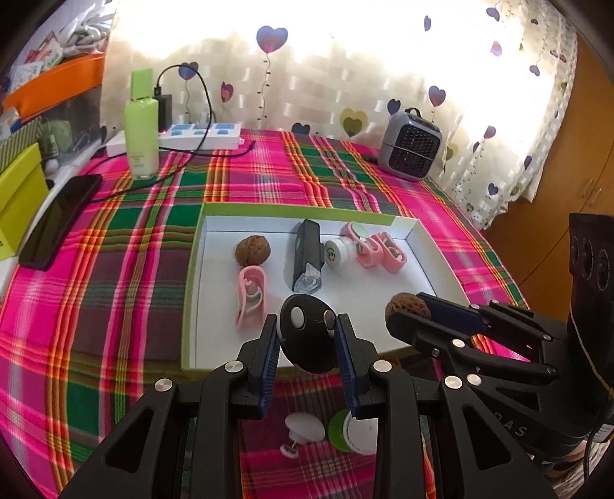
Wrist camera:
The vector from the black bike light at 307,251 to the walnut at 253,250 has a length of 4.4 cm.
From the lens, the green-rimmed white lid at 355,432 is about 10.6 cm away.
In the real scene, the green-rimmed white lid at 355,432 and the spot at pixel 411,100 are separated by 67.5 cm, point to point.
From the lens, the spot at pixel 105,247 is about 17.3 cm away.
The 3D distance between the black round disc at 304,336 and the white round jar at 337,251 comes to 11.3 cm.
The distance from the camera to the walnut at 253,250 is 18.6 cm.
